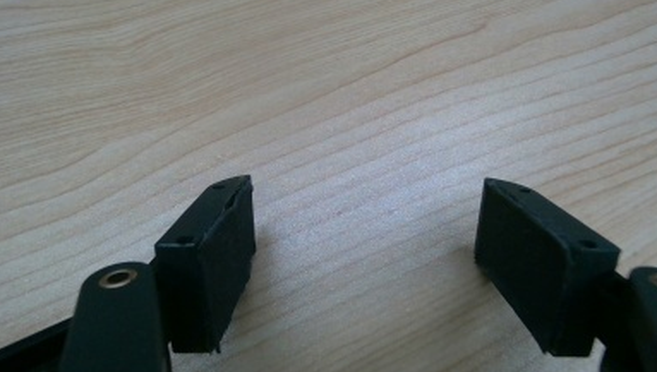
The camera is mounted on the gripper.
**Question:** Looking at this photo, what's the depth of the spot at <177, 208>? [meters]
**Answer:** 0.111 m

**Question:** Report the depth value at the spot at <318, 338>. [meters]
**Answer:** 0.094 m

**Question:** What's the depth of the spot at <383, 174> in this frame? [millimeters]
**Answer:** 118 mm

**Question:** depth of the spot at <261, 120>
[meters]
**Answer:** 0.128 m

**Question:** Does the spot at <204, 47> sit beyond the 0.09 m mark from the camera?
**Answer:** yes

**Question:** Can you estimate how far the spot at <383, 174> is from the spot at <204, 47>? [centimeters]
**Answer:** 8.9 cm

